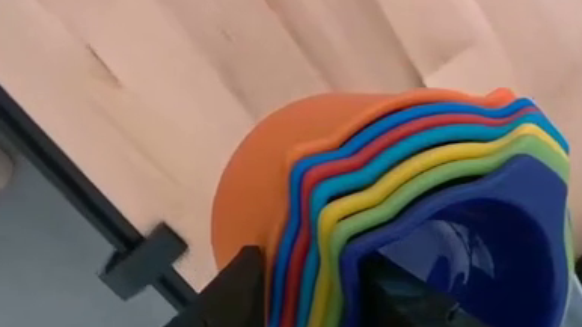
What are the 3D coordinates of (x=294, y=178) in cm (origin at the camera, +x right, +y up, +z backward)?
(0.1, -0.3, -9.8)

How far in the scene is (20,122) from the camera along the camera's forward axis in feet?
0.921

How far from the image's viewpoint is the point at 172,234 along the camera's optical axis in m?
0.306

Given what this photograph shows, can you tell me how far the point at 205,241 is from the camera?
313mm

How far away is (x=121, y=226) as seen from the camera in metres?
0.306

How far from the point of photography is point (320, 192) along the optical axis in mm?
94

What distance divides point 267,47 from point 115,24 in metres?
0.085

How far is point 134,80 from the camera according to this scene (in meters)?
0.278

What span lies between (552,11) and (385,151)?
0.777 feet

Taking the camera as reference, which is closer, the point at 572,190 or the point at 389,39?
the point at 389,39

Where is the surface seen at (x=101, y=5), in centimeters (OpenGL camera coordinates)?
(-10.4, 8.6, -26.4)

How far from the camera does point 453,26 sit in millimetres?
281

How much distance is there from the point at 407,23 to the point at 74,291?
119.6 centimetres

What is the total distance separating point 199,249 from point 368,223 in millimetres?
236

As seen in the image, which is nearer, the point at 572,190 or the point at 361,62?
the point at 361,62

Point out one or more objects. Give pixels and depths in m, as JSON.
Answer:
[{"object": "measuring cups", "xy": [418, 193], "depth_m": 0.098}, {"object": "black frame rail", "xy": [11, 104], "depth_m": 0.277}]

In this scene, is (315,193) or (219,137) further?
(219,137)

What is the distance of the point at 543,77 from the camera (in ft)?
0.965
